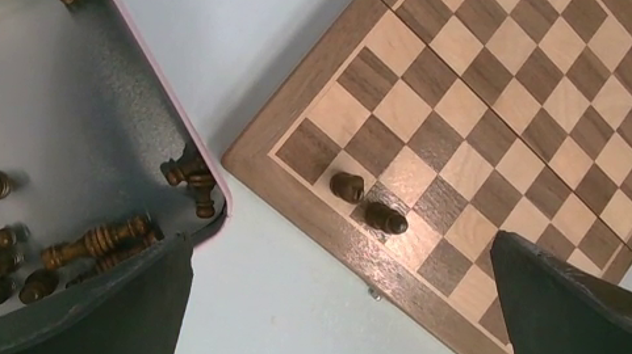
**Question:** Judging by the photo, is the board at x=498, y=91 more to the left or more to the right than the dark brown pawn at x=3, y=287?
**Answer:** right

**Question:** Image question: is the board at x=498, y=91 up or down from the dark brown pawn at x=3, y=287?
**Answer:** up

